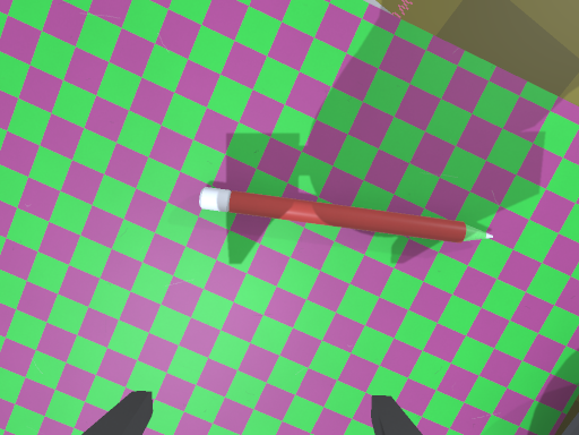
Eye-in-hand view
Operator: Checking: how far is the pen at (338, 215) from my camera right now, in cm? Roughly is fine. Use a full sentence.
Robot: The distance between the camera and the pen at (338, 215) comes out to 16 cm.
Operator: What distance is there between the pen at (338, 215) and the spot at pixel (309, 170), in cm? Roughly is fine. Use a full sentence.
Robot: Taking depth into account, the pen at (338, 215) and the spot at pixel (309, 170) are 2 cm apart.
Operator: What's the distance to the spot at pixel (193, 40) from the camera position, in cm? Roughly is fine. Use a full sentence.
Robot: Looking through the camera, the spot at pixel (193, 40) is about 16 cm away.
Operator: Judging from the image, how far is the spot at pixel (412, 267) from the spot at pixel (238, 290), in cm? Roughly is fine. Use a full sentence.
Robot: The segment joining the spot at pixel (412, 267) and the spot at pixel (238, 290) has a length of 8 cm.
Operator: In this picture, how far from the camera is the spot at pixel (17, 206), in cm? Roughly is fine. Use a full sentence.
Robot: Seen from the camera, the spot at pixel (17, 206) lies at a depth of 17 cm.
